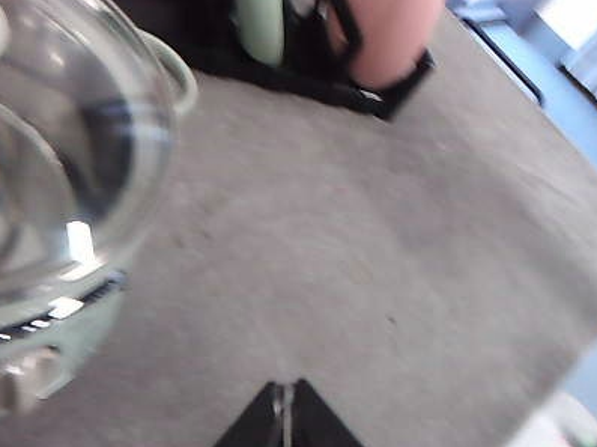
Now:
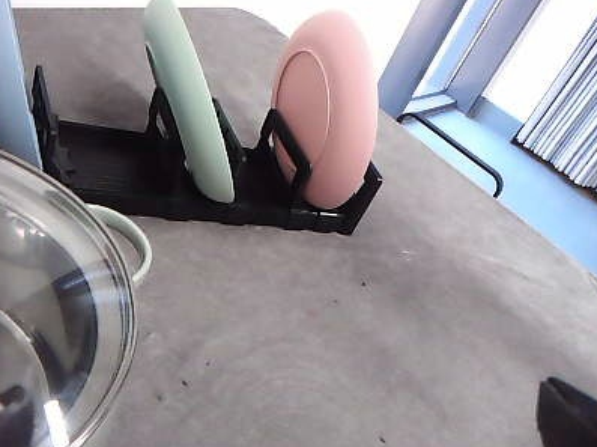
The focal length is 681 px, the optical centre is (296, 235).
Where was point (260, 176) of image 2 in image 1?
[306, 46]
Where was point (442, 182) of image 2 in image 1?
[489, 85]
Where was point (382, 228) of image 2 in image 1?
[422, 119]
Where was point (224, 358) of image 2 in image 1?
[247, 219]
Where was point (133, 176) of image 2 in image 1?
[174, 23]
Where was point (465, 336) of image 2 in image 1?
[487, 238]
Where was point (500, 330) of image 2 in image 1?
[522, 239]
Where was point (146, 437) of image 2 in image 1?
[163, 278]
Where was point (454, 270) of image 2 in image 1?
[487, 173]
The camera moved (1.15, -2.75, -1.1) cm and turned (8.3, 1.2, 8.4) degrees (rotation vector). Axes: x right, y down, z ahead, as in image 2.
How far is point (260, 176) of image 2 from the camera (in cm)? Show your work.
In image 1: (306, 46)
Lens distortion: small
With the camera's turn undone = (306, 46) rotated by (-8.3, -1.2, -8.4) degrees = (272, 150)
Parallax in y = 150 - 176 = -26 px
Pixels from centre = 150 - 235 = -85 px
Depth = (focal length * move down - pixels from centre * move ahead) / parallax = (681 * (-2.75) - (-85) * (-1.1)) / (-26) = (-1872.75 - 93.5) / (-26) = -1966.25 / (-26) = 75.6 cm
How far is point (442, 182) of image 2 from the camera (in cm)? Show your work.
In image 1: (489, 85)
Lens distortion: small
With the camera's turn undone = (489, 85) rotated by (-8.3, -1.2, -8.4) degrees = (453, 162)
Parallax in y = 162 - 182 = -20 px
Pixels from centre = 162 - 235 = -73 px
Depth = (focal length * move down - pixels from centre * move ahead) / parallax = (681 * (-2.75) - (-73) * (-1.1)) / (-20) = (-1872.75 - 80.3) / (-20) = -1953.05 / (-20) = 97.7 cm
